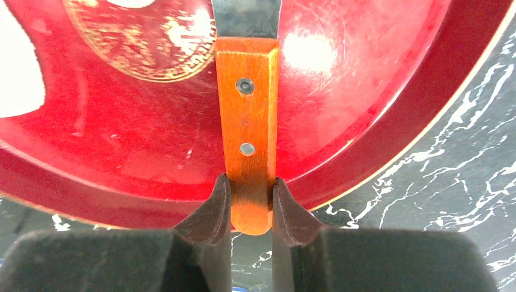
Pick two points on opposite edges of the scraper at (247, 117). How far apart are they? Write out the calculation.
True size ≈ 2.3 cm
Edges: (221, 117), (276, 117)
Size in pixels = 276 − 221 = 55 px
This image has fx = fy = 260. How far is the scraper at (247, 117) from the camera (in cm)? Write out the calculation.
Distance = focal length × true size / size in pixels = 260 × 2.3 / 55 = 10.9 cm
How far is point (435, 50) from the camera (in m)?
0.13
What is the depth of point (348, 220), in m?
0.24
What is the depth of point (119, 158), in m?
0.18
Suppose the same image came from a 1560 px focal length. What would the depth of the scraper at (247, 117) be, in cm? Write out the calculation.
Distance = focal length × true size / size in pixels = 1560 × 2.3 / 55 = 65.2 cm
